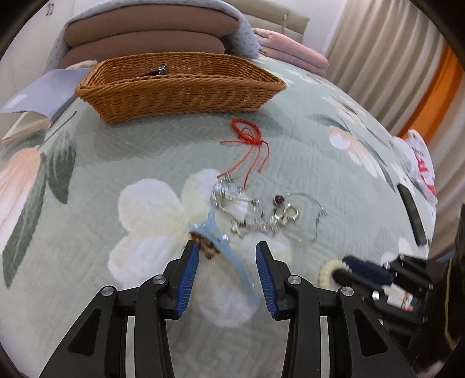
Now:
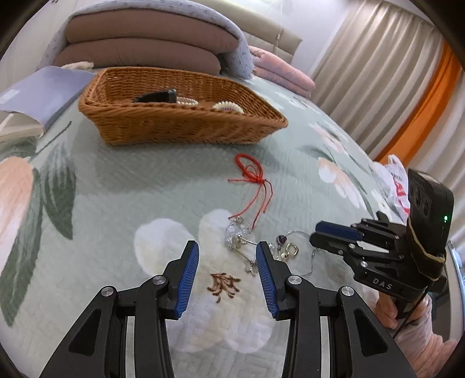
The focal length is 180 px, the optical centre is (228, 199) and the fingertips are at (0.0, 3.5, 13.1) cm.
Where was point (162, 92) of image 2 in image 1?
[156, 70]
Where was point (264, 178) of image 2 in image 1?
[261, 139]
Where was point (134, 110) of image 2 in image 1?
[123, 84]
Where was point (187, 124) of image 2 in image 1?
[178, 93]
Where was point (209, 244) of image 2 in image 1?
[192, 201]
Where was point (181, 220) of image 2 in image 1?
[166, 179]
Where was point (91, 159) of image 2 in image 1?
[91, 137]
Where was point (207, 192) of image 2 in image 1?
[196, 154]
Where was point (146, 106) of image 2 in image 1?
[135, 80]
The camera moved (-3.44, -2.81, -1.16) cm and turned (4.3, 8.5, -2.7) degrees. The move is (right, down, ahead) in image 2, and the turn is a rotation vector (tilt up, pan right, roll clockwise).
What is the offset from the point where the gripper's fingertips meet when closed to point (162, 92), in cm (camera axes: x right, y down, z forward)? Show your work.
Same point in image 1: (156, 70)
Lens distortion: too large to triangulate
Depth ~ 19.9 cm
Right of the camera ~ -8.9 cm
Down from the camera ~ -14.4 cm
Offset = (right, down, depth) - fingertips = (-8.9, -14.4, 19.9) - (0.0, 3.5, 13.1) = (-8.9, -17.9, 6.8) cm
Would closing now pinch that exact spot? no
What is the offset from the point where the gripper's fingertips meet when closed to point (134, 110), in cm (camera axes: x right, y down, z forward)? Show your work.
Same point in image 1: (123, 84)
Lens distortion: too large to triangulate
Depth ~ 13.0 cm
Right of the camera ~ -8.3 cm
Down from the camera ~ -7.9 cm
Offset = (right, down, depth) - fingertips = (-8.3, -7.9, 13.0) - (0.0, 3.5, 13.1) = (-8.3, -11.4, -0.1) cm
Would closing now pinch that exact spot? no
